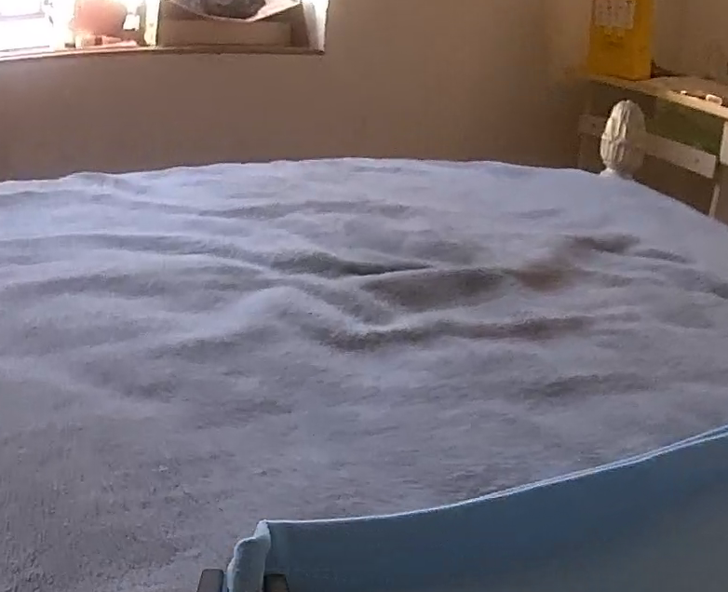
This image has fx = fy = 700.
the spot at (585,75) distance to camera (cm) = 176.6
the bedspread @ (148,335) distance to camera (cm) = 39.5
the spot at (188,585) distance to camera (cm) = 21.9
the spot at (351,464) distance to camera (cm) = 30.0
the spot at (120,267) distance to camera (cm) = 49.6
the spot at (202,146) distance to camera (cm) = 150.7
